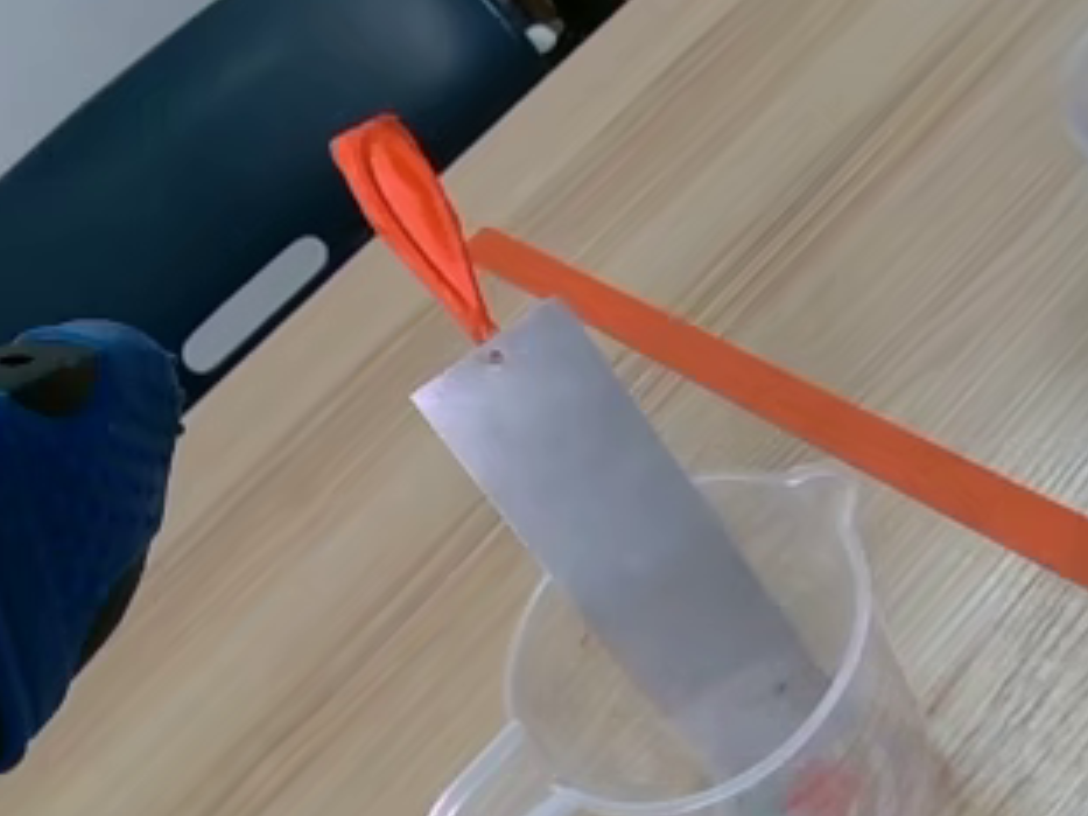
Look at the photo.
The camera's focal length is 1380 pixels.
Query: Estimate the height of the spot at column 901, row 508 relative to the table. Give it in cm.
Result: 0.0
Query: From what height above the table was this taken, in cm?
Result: 33.2
